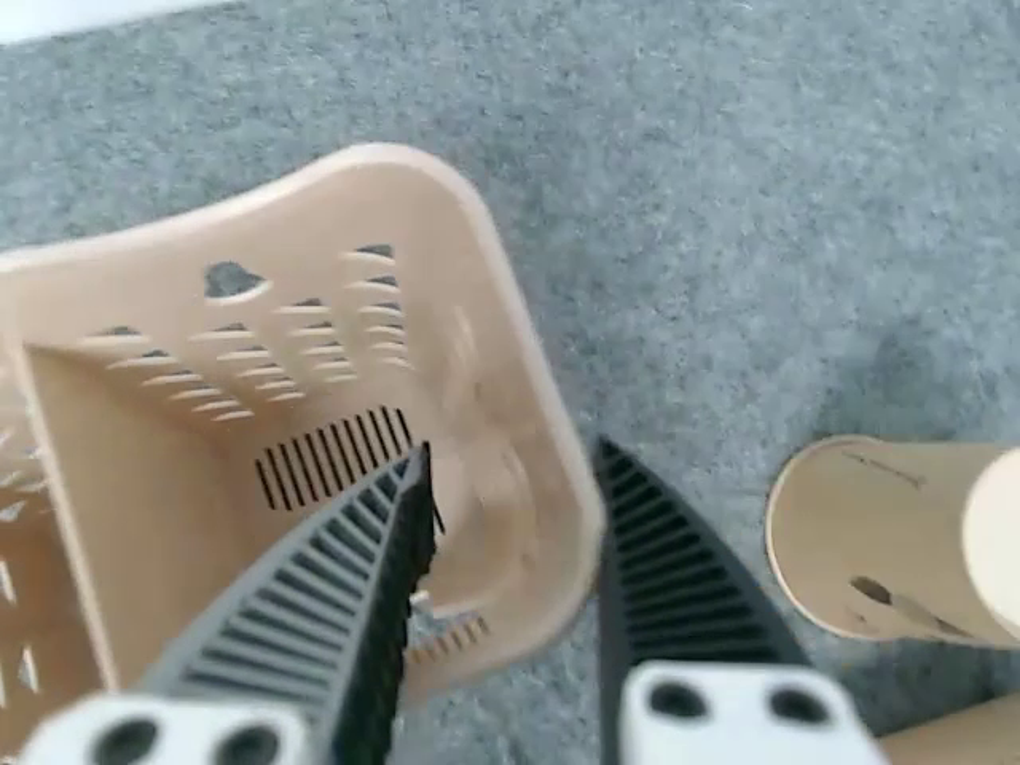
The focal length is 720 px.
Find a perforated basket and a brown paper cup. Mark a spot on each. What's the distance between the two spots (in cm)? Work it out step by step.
Perforated basket: at (214, 365), depth ≈ 17.8 cm
Brown paper cup: at (894, 537), depth ≈ 21.1 cm
Gap across the image ≈ 19.2 cm
Depth gap = 21.1 - 17.8 = 3.3 cm
Straight-line distance = √(gap across the image² + depth gap²) = √(19.2² + 3.3²) = 19.5 cm
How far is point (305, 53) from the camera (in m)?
0.278
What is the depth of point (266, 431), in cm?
24.1
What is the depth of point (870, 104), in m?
0.284
